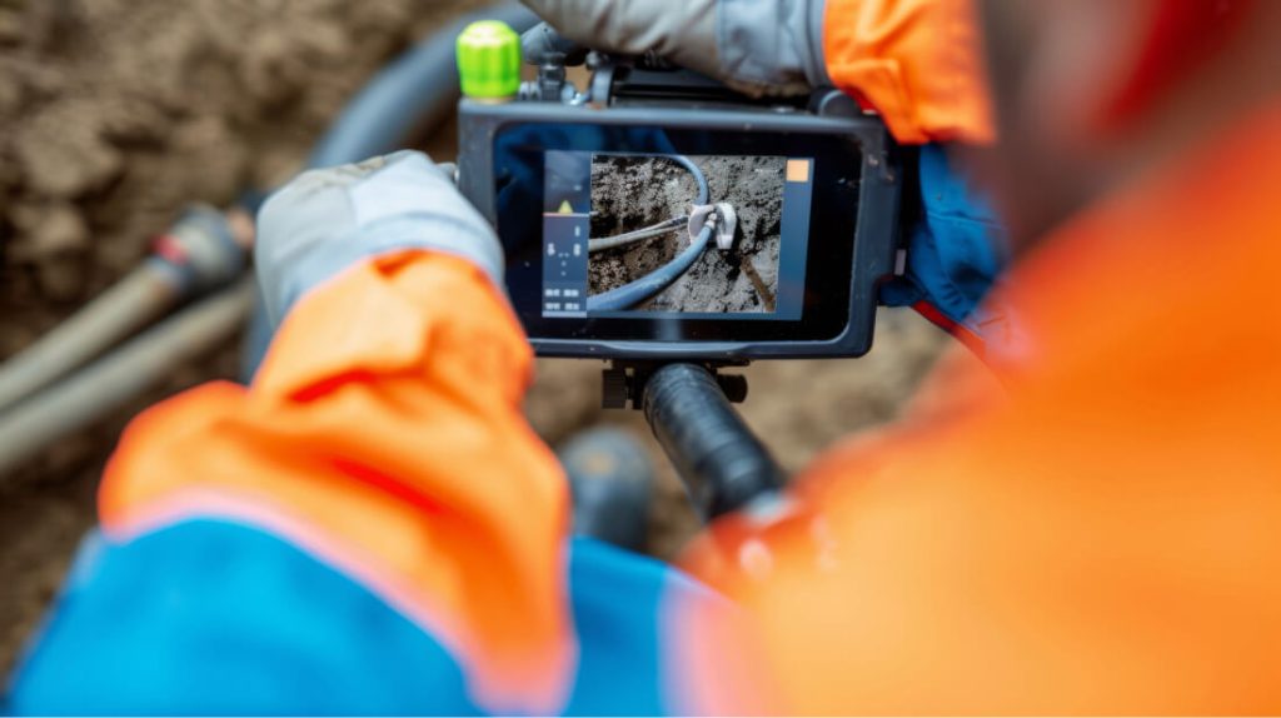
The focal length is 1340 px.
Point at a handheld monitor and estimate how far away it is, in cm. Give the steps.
Pixel: (686, 227)
Endpoints: (463, 188), (893, 250)
Span in the image = sqrt((893 - 463)^2 + (250 - 188)^2) = 434 px
Real span: about 22.9 cm
Distance from the camera = focal length * real span / span in the image = 1340 * 22.9 / 434 = 70.7 cm
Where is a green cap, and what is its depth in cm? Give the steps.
Pixel: (489, 60)
Endpoints: (488, 20), (491, 99)
Span in the image = sqrt((491 - 488)^2 + (99 - 20)^2) = 79 px
Real span: about 3.9 cm
Distance from the camera = focal length * real span / span in the image = 1340 * 3.9 / 79 = 66.2 cm
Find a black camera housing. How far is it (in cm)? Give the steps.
Pixel: (693, 130)
Endpoints: (459, 161), (897, 245)
Span in the image = sqrt((897 - 459)^2 + (245 - 161)^2) = 446 px
Real span: about 23.3 cm
Distance from the camera = focal length * real span / span in the image = 1340 * 23.3 / 446 = 70.0 cm
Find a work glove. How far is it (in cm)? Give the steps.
Pixel: (364, 225)
Endpoints: (254, 249), (469, 205)
Span in the image = sqrt((469 - 254)^2 + (249 - 205)^2) = 219 px
Real span: about 9.7 cm
Distance from the camera = focal length * real span / span in the image = 1340 * 9.7 / 219 = 59.4 cm
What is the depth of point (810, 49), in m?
0.690
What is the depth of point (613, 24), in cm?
69.6
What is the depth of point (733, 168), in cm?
69.9
